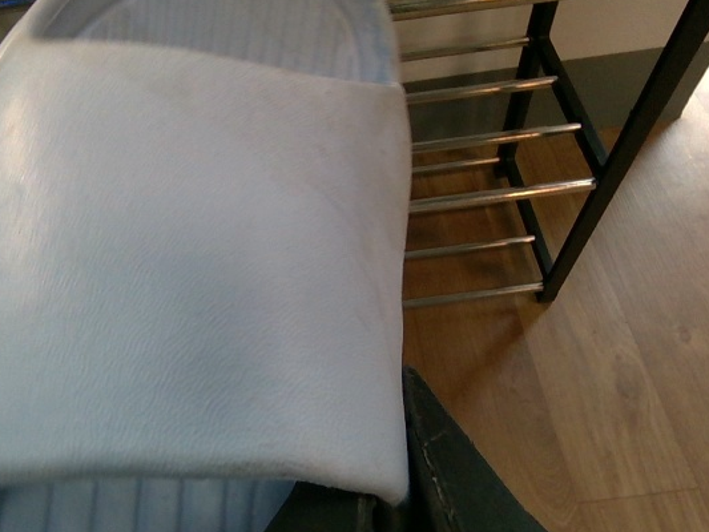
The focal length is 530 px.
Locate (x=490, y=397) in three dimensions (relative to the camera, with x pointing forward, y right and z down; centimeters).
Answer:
(52.9, 13.5, 13.0)

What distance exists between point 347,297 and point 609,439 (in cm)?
51.3

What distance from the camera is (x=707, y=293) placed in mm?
574

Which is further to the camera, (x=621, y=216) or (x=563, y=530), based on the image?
(x=621, y=216)

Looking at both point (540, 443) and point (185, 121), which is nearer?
point (185, 121)

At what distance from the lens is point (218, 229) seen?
71 millimetres

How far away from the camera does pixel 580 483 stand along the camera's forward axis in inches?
18.93

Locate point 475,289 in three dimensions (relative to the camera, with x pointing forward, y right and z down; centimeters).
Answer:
(59.7, 13.5, 2.6)

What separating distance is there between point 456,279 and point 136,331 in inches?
22.05

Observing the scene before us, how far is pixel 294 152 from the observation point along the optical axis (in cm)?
8.0

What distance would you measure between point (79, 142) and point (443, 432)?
6.6 cm

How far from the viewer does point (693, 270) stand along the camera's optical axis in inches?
23.18

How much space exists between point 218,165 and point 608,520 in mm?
514

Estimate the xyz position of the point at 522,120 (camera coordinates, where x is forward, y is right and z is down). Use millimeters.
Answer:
(614, 193, -168)

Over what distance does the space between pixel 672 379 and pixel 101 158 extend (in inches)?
23.10

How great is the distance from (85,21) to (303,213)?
6.1 centimetres

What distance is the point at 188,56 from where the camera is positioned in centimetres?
8.3

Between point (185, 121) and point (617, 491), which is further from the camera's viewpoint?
point (617, 491)

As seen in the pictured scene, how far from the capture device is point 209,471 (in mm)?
61

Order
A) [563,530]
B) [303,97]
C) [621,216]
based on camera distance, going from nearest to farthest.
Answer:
[303,97] < [563,530] < [621,216]

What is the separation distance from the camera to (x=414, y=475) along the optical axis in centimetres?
7.1

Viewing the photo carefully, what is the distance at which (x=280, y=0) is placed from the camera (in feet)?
0.368

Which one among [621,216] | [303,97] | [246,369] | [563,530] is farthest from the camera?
[621,216]
